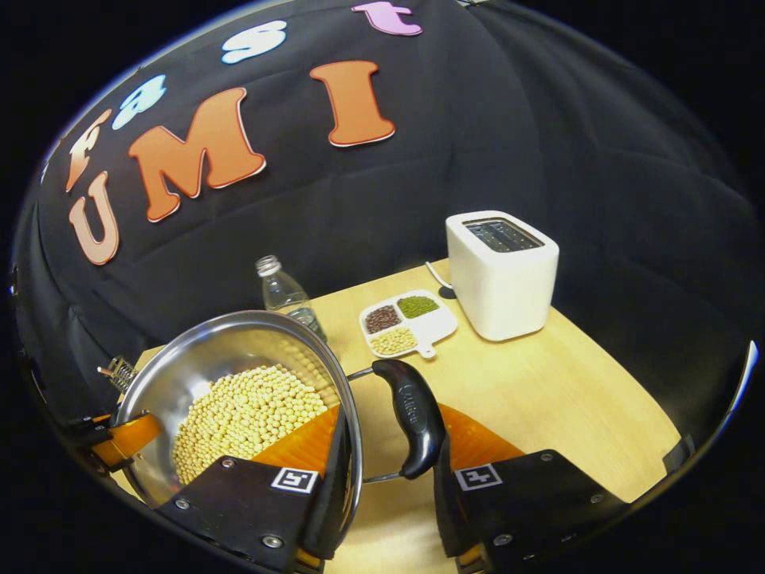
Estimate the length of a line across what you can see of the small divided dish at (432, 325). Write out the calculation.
Physical size: about 16.1 cm
Edges: (366, 343), (452, 313)
Size in the image = sqrt((452 - 366)^2 + (343 - 313)^2) = 91 px
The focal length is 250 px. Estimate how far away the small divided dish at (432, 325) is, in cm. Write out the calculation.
Depth = focal length * physical size / size in the image = 250 * 16.1 / 91 = 44.2 cm
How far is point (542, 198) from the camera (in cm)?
61.6
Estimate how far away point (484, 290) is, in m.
0.325
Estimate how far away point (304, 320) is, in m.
0.342
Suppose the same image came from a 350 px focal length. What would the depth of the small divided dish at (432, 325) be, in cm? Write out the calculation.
Depth = focal length * physical size / size in the image = 350 * 16.1 / 91 = 61.9 cm
